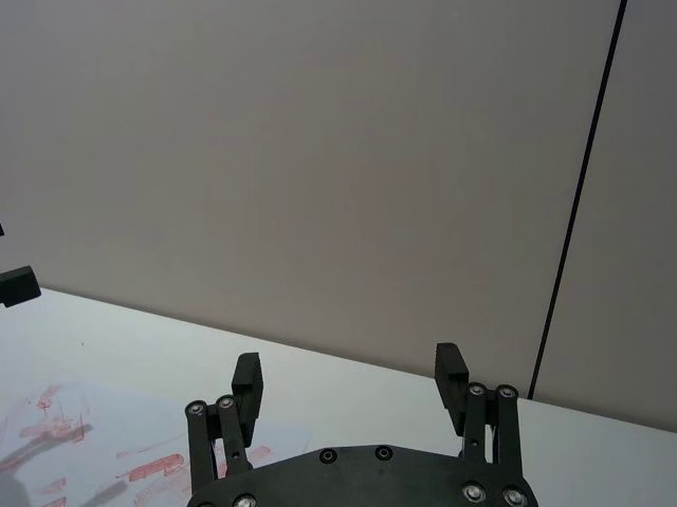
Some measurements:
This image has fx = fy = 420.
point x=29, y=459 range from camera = 34.6cm.
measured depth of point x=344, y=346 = 51.2cm.
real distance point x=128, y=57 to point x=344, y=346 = 43.4cm.
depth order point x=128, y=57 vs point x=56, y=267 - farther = Point x=56, y=267.
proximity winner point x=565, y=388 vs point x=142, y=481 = Point x=142, y=481.
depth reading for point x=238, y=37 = 44.9cm.
